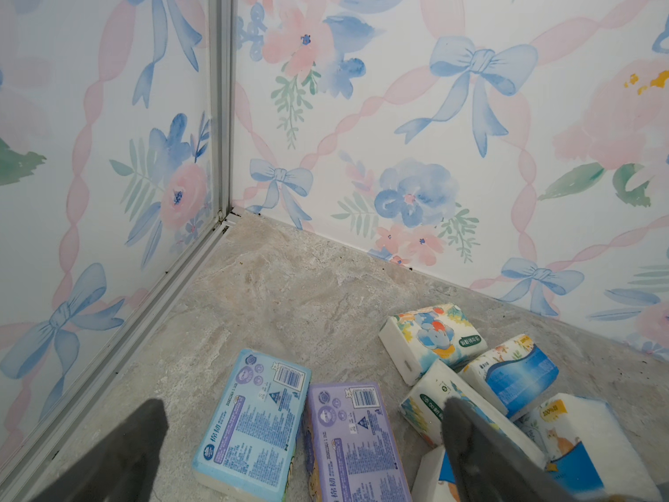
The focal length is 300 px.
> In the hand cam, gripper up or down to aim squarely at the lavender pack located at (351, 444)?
Down.
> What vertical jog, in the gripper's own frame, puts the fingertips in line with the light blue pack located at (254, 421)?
23.0 centimeters down.
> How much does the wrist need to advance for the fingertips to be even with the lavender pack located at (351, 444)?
Approx. 14.2 centimeters.
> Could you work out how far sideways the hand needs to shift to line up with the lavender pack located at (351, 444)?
5.2 centimeters to the right.
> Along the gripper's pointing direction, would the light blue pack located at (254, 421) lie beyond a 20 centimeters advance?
No.
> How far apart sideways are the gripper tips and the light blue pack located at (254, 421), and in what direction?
5.7 centimeters to the left.
